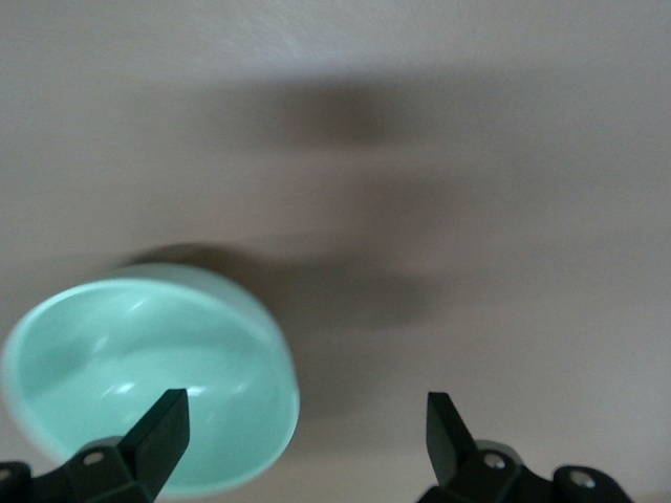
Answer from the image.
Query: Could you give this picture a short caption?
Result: Mint-green bowl beside a robot gripper
Query: Give me the depth of the green bowl at (146, 372). I need it in centimetres. Number only.
Result: 23.5
Query: From where this photo was taken, how far away is the surface at (24, 187)? I need it in centimetres. Number only.
Result: 20.4
Query: Could you estimate how far the surface at (544, 390) is from the camera? I need it in centimetres. Number only.
Result: 27.0
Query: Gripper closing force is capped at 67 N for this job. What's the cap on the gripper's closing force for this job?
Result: 67 N
Query: The surface at (488, 370) vs the surface at (370, 92), which is nearer the lens?
Result: surface at (370, 92)
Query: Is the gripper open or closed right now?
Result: The gripper is open, with a wide gap between its two fingers.
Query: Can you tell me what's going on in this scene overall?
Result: A glossy mint-green bowl sits on a plain, pale grayish surface, partly hidden by one of two black gripper fingers at the bottom of the view. Soft, blurry shadows fall across the surface, and nothing else is sitting on it in view.
